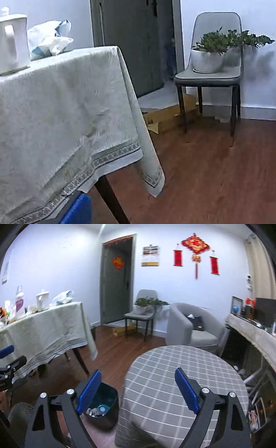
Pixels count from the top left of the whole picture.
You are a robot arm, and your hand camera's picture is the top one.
Tell me the distance between the camera and the plant at (211, 63). (in feet) Roughly is fine.

5ft.

Tell me the distance between the camera and the spot at pixel (227, 179). (in feet) Roughly is fine.

4ft.

Tell me the distance between the camera and the spot at pixel (167, 61). (in feet) Roughly is fine.

10ft.

